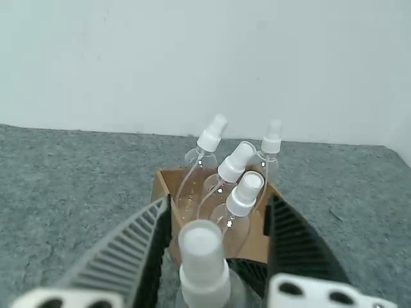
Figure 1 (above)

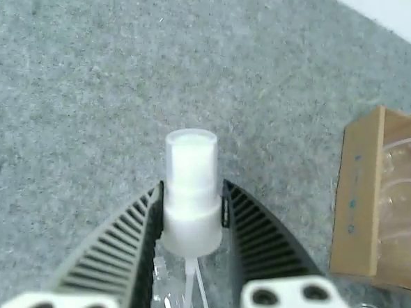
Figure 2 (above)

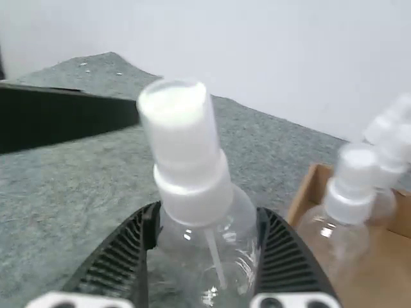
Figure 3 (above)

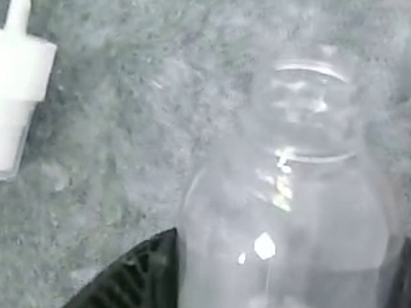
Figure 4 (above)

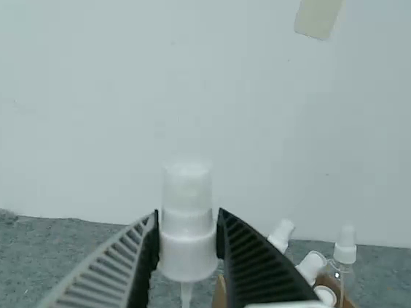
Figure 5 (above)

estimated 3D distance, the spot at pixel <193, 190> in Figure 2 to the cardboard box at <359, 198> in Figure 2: 0.217 meters
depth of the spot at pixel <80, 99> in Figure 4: 0.185 meters
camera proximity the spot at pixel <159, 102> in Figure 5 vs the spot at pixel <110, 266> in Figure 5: the spot at pixel <110, 266> in Figure 5
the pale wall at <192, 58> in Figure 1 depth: 0.467 meters
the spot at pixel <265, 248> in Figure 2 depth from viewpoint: 0.095 meters
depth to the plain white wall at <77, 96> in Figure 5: 0.480 meters
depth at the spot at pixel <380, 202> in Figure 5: 0.607 meters
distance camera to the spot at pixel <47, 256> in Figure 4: 0.188 meters
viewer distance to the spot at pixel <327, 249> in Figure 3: 0.166 meters
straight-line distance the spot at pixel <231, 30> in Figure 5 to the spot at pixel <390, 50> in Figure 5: 0.237 meters
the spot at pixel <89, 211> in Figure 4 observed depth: 0.187 meters
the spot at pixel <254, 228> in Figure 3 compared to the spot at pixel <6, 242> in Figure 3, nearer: the spot at pixel <254, 228> in Figure 3
